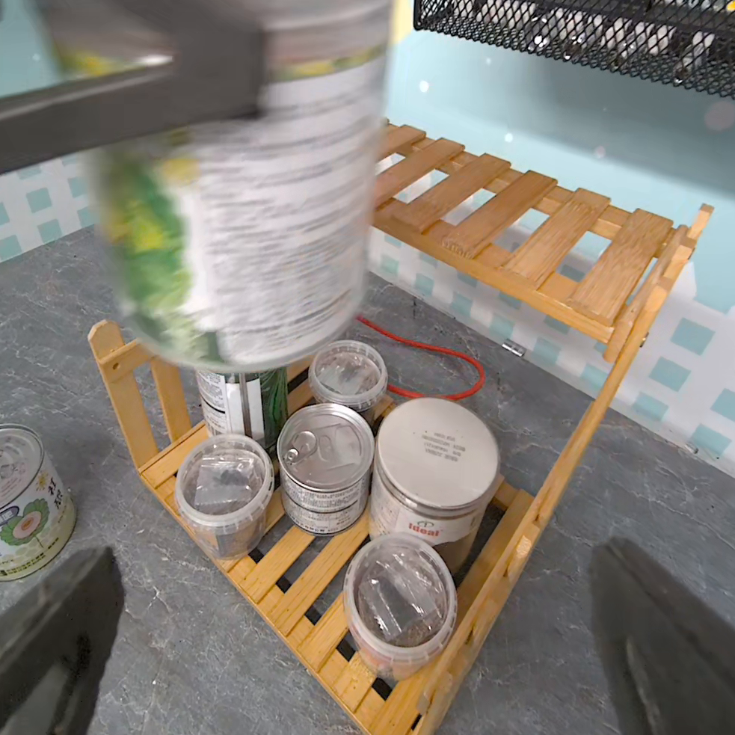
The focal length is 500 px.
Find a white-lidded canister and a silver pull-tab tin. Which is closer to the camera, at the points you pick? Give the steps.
White-lidded canister: at (436, 479), depth ≈ 33.3 cm
Silver pull-tab tin: at (324, 468), depth ≈ 38.3 cm
Compare the depths: 33.3 < 38.3
Closer: white-lidded canister
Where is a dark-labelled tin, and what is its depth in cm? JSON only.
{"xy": [245, 401], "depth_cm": 39.1}
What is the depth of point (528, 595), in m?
0.398
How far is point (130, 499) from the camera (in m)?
0.442
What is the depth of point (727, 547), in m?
0.436
